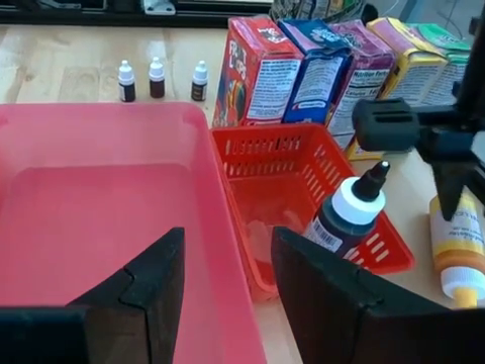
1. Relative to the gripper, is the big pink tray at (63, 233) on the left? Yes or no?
Yes.
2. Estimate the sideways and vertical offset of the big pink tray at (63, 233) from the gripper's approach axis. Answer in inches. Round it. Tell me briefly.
You'd move 5 inches left and 3 inches down.
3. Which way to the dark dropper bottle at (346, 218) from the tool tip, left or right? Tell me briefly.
That's right.
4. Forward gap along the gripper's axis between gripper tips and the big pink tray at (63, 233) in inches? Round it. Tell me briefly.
6 inches more.
